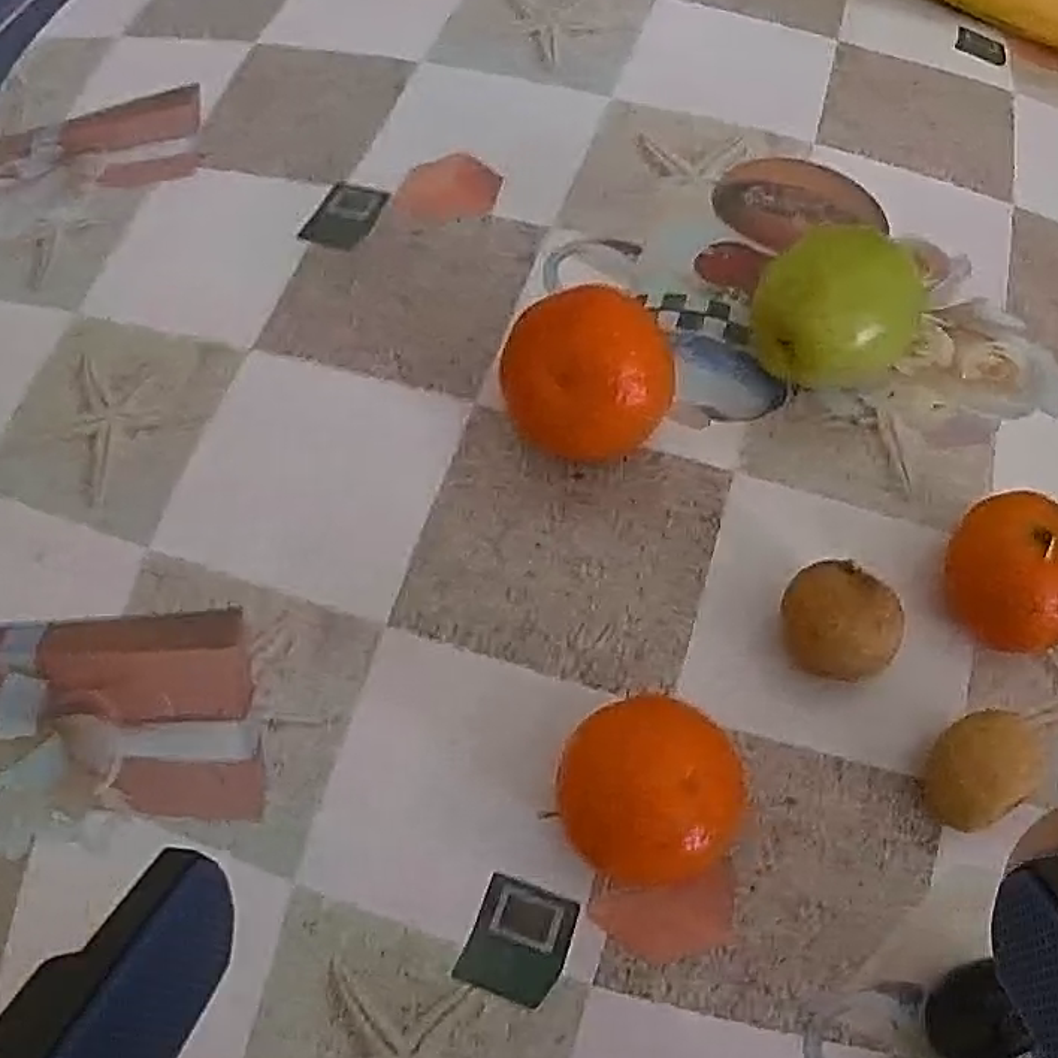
Question: For my lab report, what is the width of the brown fruit @ (x=842, y=617) in centimeters? Digits only.
Answer: 2.6

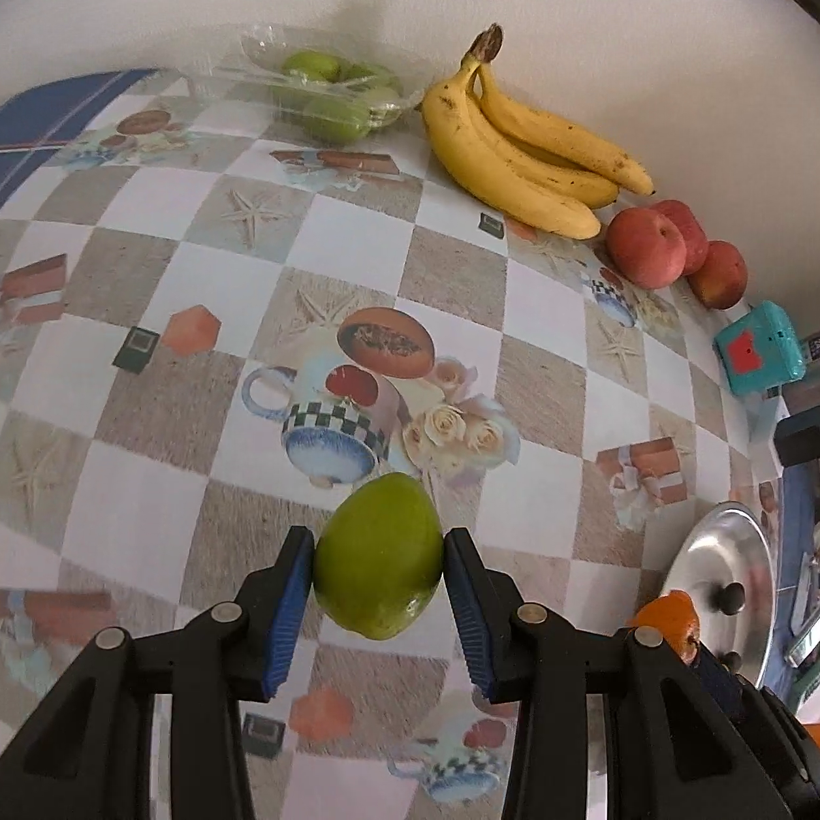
Question: For my lab report, what is the width of the green fruit @ (x=379, y=550) in centimeters? Digits only.
Answer: 3.6

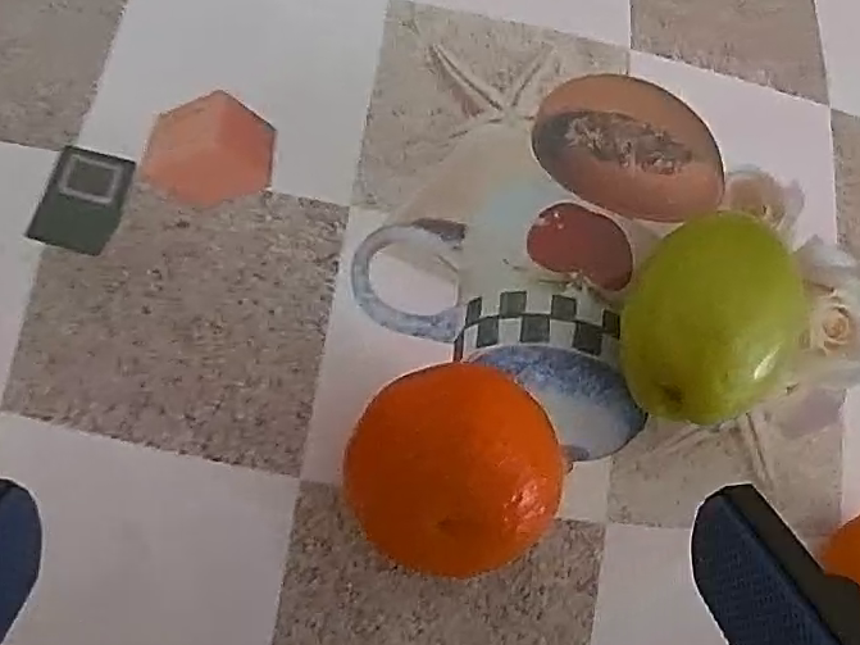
Question: For my lab report, what is the width of the orange @ (x=456, y=471) in centimeters? Digits only.
Answer: 3.8

